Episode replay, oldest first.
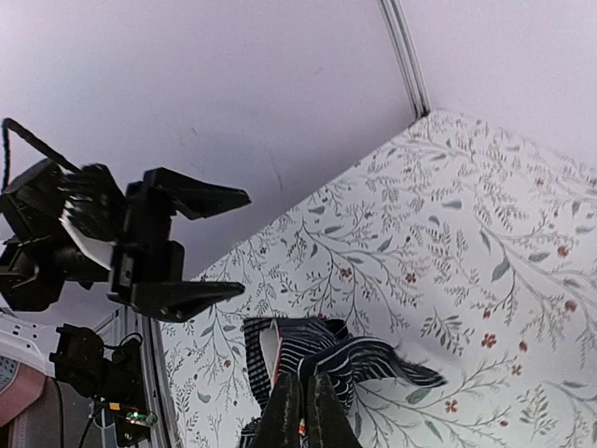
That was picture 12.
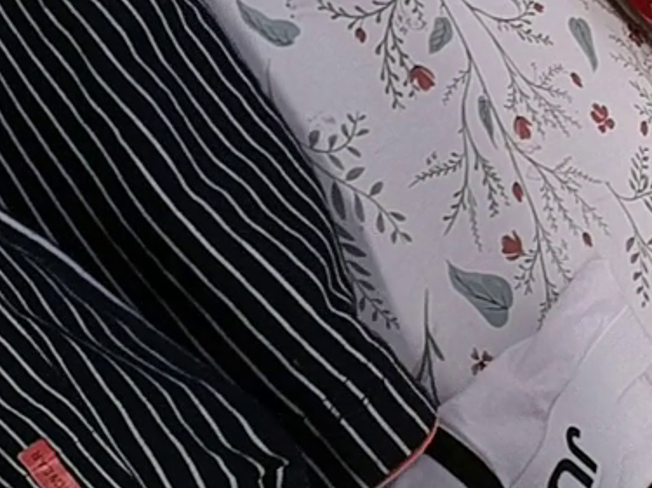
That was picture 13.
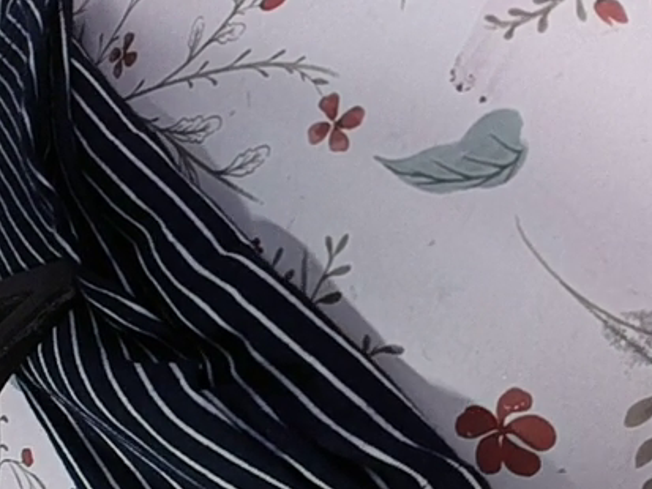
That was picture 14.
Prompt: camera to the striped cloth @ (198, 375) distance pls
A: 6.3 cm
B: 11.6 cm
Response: B

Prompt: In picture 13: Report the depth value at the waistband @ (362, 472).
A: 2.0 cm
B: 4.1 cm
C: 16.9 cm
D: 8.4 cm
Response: C

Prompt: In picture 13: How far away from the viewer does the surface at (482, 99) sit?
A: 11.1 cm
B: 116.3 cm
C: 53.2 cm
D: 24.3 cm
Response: D

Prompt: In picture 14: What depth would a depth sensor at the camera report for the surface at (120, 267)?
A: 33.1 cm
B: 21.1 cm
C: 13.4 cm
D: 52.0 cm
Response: C

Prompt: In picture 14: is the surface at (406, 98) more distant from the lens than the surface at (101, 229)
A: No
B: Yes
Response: A

